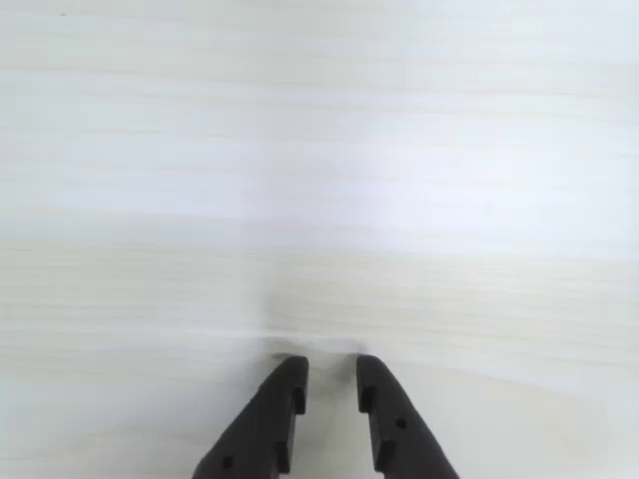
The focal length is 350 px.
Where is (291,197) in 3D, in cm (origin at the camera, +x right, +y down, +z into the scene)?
(0.0, -2.2, 11.5)

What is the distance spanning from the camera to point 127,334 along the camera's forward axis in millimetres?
118

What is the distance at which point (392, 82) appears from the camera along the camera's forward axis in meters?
0.113

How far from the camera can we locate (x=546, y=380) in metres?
0.115

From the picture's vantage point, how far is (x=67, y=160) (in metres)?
0.116

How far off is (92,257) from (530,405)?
156 millimetres

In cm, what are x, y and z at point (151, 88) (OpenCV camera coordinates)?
(-4.6, -5.7, 11.5)

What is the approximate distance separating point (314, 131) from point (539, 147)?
7.3cm

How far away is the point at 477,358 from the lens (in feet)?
0.383

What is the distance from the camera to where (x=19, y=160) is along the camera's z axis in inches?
4.60

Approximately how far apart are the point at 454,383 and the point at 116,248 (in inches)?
4.84

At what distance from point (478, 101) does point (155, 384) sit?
14.2cm

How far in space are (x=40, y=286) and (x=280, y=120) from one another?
3.88 inches

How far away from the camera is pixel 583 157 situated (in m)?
0.112

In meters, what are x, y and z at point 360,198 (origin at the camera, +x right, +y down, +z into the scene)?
(0.023, -0.021, 0.114)

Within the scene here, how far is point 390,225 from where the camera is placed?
0.114 meters

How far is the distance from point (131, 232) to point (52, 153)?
0.122ft

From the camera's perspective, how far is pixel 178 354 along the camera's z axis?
4.63 inches
